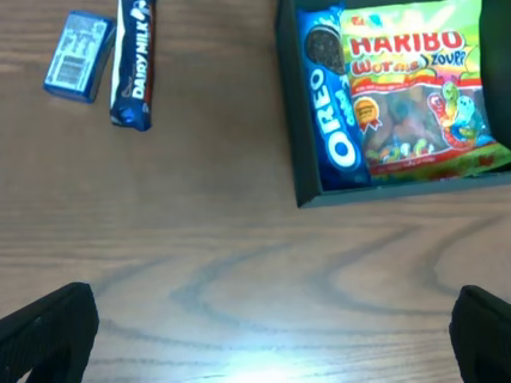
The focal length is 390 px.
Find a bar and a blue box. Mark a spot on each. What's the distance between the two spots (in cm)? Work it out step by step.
Bar: pixel (134, 54), depth ≈ 33.8 cm
Blue box: pixel (80, 56), depth ≈ 33.7 cm
Difference across the image ≈ 4.7 cm
Depth difference = 33.8 − 33.7 = 0.1 cm
Total distance = √(difference across the image² + depth difference²) = √(4.7² + 0.1²) = 4.7 cm
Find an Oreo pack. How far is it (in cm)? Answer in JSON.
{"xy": [330, 108], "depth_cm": 32.1}
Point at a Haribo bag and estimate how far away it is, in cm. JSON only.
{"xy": [419, 84], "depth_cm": 35.6}
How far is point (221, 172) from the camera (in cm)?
34.9
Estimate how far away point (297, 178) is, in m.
0.34
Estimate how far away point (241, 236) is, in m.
0.34
